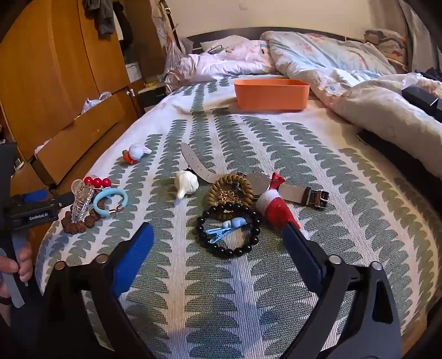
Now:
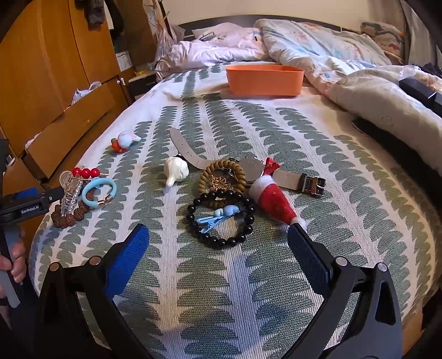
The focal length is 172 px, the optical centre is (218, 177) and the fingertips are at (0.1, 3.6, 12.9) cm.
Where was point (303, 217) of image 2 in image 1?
[307, 229]
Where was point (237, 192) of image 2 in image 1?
[244, 205]
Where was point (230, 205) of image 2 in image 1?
[238, 218]
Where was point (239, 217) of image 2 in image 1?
[246, 229]
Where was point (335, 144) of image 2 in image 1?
[340, 157]
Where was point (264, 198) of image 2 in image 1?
[270, 211]
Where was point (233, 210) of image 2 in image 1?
[241, 222]
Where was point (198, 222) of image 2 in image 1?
[207, 233]
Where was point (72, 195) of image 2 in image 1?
[83, 203]
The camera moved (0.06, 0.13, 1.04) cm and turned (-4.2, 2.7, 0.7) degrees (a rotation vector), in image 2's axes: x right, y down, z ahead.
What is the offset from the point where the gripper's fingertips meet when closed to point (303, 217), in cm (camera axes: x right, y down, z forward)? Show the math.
Match in image 1: (307, 229)
Lens distortion: too large to triangulate
Depth by eye ≈ 15.0 cm
Right of the camera ≈ 8.4 cm
Down from the camera ≈ 3.9 cm
From the fingertips = (right, down, depth) - fingertips = (8.4, 3.9, 15.0) - (0.1, 3.6, 12.9) = (8.3, 0.3, 2.1) cm
Between the fingers? no
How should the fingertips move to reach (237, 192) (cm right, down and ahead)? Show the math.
Match in image 1: (244, 205)
Lens distortion: small
With the camera's turn undone = (244, 205) rotated by (4.2, -2.7, -0.7) degrees = (236, 192)
Disparity in x = 236 - 237 = -1 px, too small to triangulate
Depth by eye ≈ 17.3 cm
Right of the camera = (x - centre x) · depth / focal length = (237 - 218) · 17.3 / 172 = 1.9 cm
Down from the camera = (y - centre y) · depth / focal length = (192 - 177) · 17.3 / 172 = 1.5 cm
From the fingertips = (right, down, depth) - fingertips = (1.9, 1.5, 17.3) - (0.1, 3.6, 12.9) = (1.8, -2.1, 4.4) cm
Between the fingers? no
